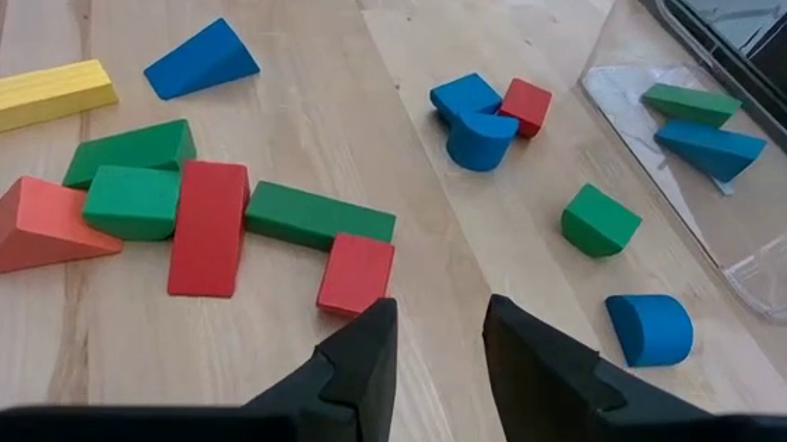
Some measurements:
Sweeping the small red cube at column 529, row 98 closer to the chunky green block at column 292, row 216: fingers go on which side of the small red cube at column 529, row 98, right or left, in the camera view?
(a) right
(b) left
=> (a)
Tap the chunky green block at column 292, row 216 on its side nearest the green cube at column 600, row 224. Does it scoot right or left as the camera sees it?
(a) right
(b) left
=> (b)
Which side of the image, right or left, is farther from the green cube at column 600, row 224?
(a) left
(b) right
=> (a)
